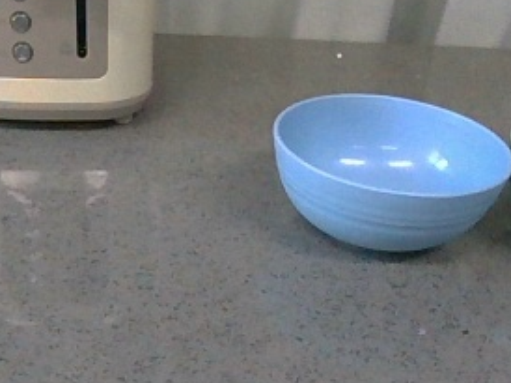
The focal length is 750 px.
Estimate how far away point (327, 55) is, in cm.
74.6
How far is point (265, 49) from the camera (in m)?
0.748
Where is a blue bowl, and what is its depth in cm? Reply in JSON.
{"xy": [383, 170], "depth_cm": 48.7}
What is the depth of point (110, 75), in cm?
53.1
